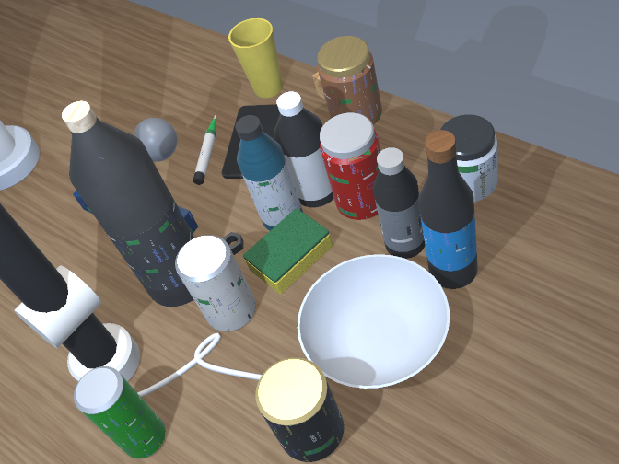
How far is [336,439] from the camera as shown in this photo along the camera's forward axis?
82.6cm

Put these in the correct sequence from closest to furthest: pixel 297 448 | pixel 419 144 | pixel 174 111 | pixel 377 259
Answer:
pixel 297 448
pixel 377 259
pixel 419 144
pixel 174 111

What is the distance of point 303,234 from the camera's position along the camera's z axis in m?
0.985

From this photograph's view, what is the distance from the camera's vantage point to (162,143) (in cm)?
112.4

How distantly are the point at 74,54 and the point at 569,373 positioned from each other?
3.302ft

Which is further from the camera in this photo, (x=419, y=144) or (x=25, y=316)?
(x=419, y=144)

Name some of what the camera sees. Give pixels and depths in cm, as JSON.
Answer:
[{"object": "bowl", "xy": [373, 321], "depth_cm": 92.1}, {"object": "can", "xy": [216, 283], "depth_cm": 87.5}]

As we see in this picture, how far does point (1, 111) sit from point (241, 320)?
2.163ft

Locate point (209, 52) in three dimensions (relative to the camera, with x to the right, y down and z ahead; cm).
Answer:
(-16.9, -30.3, 130.3)

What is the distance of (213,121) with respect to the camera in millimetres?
1182

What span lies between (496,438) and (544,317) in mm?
159

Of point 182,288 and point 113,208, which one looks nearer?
point 113,208

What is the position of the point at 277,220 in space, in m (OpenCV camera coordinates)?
(-0.042, -0.015, 1.016)

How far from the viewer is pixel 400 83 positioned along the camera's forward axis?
2187 millimetres

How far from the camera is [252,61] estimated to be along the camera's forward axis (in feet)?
3.733

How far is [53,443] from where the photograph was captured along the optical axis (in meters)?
0.917

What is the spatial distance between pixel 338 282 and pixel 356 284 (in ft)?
0.077

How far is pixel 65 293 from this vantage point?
2.728ft
